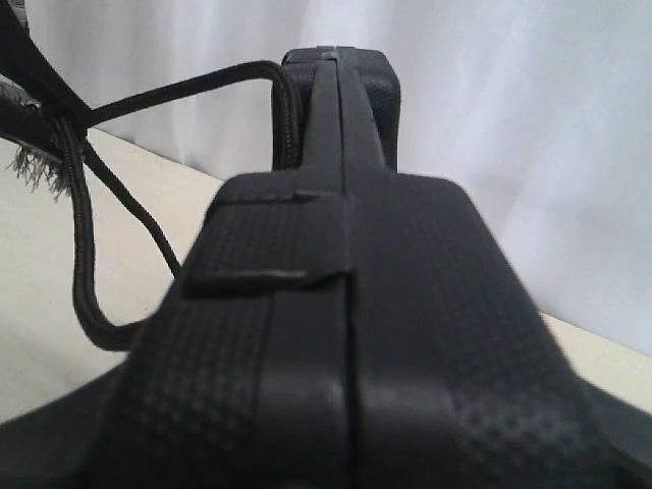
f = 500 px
Question: Is pixel x=191, y=161 located more distant from the camera compared to pixel x=24, y=191?
Answer: yes

Question: Estimate depth: pixel x=193, y=141. No need to be exact. Reply in plain English.
Answer: Pixel x=193, y=141 lies at roughly 62 centimetres from the camera.

Question: I'd like the distance from the camera to pixel x=498, y=66. No need to be exact. Reply in plain English.
Answer: In this image, the depth of pixel x=498, y=66 is roughly 46 centimetres.

Question: Tell me how far into the scene pixel x=598, y=225 sits, measured from the camera. No need to be exact. Reply in plain English.
Answer: The depth of pixel x=598, y=225 is 47 centimetres.

Question: I want to know how far pixel x=557, y=316 is from the camera. No need to be exact. Reply in plain English.
Answer: The depth of pixel x=557, y=316 is 52 centimetres.

Question: Please tell me the depth of pixel x=526, y=271 as seen from the camera. No need to be exact. Reply in plain English.
Answer: From where the picture was taken, pixel x=526, y=271 is about 52 centimetres away.

Question: Could you work out the distance between pixel x=191, y=161 and pixel x=498, y=66? No need to be exact. Reply in plain English.
Answer: distance from pixel x=191, y=161 to pixel x=498, y=66 is roughly 38 centimetres

